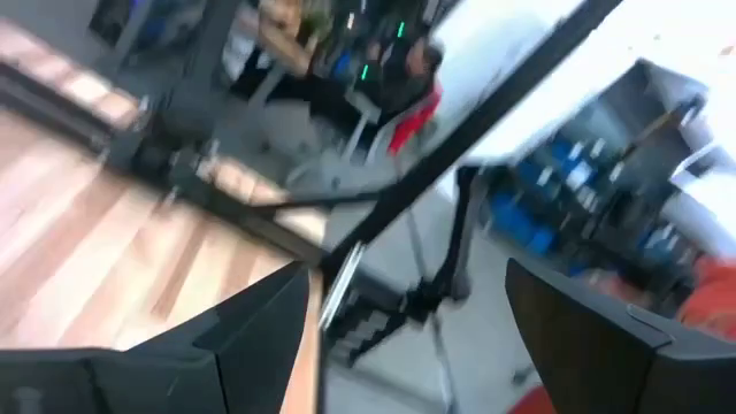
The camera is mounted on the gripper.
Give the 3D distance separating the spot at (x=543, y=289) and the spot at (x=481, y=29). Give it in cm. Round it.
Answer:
449 cm.
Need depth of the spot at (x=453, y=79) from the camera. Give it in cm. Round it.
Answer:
417 cm.
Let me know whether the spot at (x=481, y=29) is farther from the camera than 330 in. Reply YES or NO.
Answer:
NO.
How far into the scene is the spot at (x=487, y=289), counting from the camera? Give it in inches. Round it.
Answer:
155 in.
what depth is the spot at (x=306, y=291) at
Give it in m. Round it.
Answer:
0.10 m.
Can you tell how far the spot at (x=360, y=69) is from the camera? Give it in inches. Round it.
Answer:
81 in.
